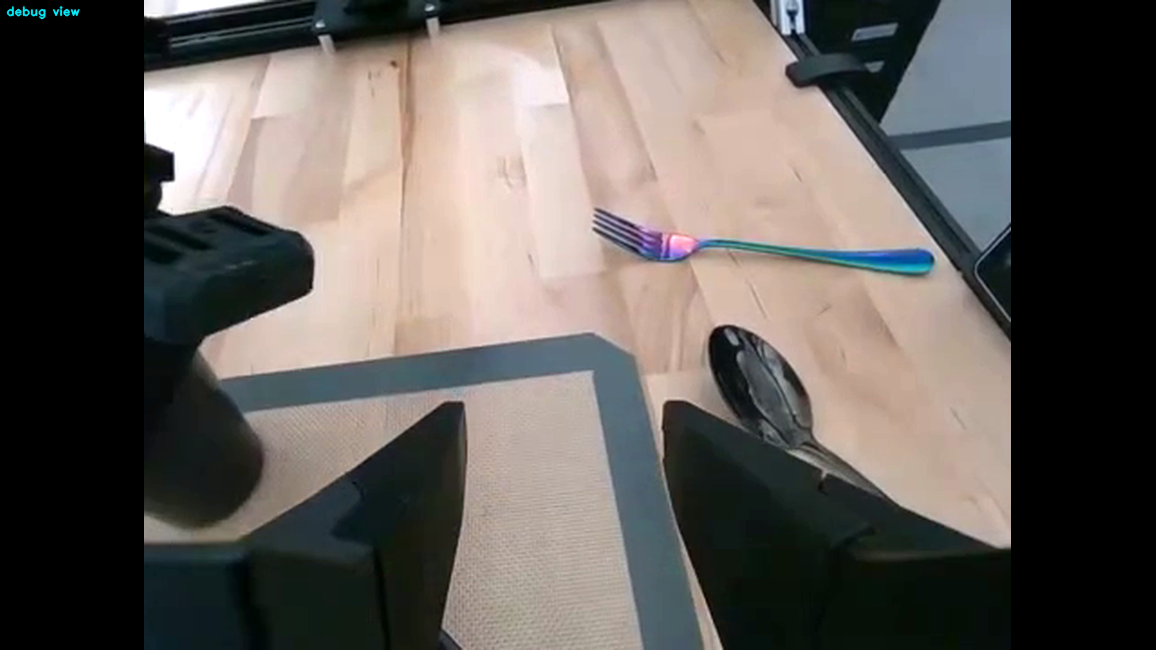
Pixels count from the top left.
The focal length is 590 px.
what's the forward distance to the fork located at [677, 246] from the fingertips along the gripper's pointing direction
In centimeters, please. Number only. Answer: 27.1
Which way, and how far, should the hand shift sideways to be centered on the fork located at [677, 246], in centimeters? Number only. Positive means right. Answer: +9.2
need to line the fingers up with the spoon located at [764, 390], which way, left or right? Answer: right
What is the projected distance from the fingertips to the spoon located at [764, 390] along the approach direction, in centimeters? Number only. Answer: 16.4
